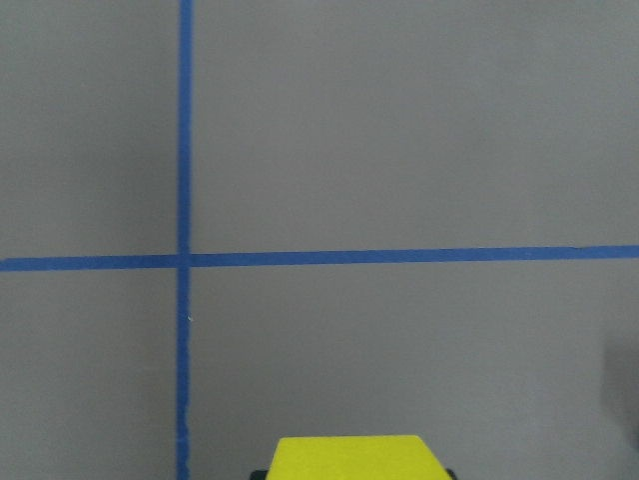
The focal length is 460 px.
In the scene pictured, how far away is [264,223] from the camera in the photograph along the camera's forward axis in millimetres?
350

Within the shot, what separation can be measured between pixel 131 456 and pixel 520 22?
444mm

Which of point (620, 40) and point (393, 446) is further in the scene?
point (620, 40)

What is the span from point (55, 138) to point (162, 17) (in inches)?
4.68

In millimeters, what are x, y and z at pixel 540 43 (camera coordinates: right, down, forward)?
(170, -153, 356)

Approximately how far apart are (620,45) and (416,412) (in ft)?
1.071

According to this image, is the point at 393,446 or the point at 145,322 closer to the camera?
the point at 393,446

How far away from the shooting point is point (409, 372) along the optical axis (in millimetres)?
357

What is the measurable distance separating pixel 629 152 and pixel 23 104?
46.2cm

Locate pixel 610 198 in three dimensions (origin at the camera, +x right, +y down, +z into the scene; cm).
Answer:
(22.8, -3.4, 36.2)

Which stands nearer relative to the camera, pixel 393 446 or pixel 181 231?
pixel 393 446

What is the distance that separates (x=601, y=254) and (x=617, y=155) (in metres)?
0.078

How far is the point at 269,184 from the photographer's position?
35.0 centimetres

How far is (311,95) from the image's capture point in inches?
13.78

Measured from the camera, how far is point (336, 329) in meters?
0.354

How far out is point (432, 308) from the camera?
0.357m

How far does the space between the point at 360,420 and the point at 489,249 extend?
16.5cm

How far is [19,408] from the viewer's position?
344mm

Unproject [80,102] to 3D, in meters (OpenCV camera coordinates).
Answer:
(-0.176, -0.102, 0.340)

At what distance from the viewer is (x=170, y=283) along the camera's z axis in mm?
348

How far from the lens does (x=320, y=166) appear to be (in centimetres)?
35.1
